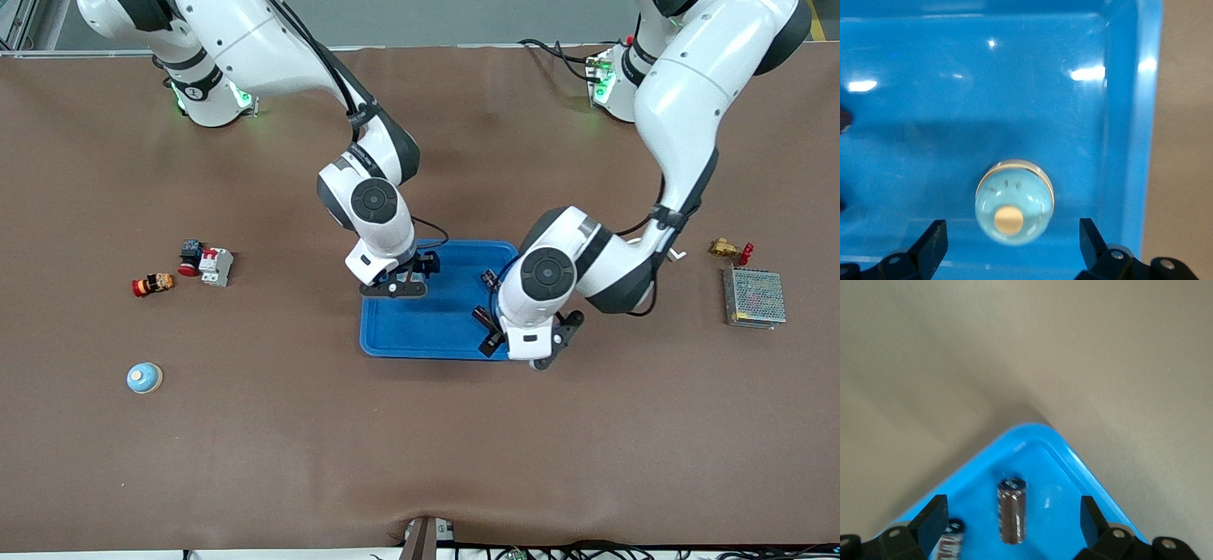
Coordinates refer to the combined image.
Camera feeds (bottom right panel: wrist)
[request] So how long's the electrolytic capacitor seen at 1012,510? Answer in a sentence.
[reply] It comes to about 2.6 inches.
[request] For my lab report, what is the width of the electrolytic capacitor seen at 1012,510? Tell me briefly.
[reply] 1.1 inches or so.
